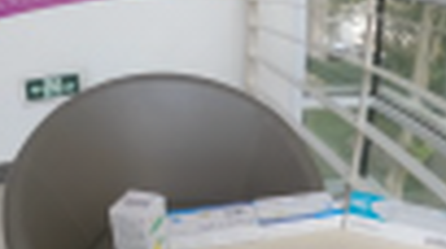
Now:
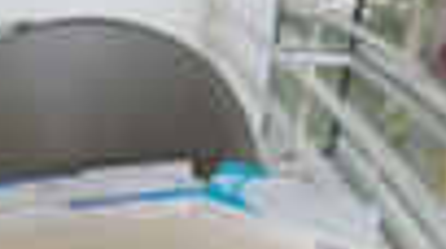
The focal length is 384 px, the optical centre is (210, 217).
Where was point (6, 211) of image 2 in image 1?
[207, 229]
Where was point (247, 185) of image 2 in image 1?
[373, 205]
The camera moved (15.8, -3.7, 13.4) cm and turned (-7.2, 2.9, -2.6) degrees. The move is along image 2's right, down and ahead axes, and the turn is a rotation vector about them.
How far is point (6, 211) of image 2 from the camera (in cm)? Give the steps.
In image 1: (207, 229)
Lens distortion: too large to triangulate
Depth by eye ≈ 31.1 cm
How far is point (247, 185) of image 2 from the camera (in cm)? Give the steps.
In image 1: (373, 205)
Lens distortion: too large to triangulate
Depth by eye ≈ 34.2 cm
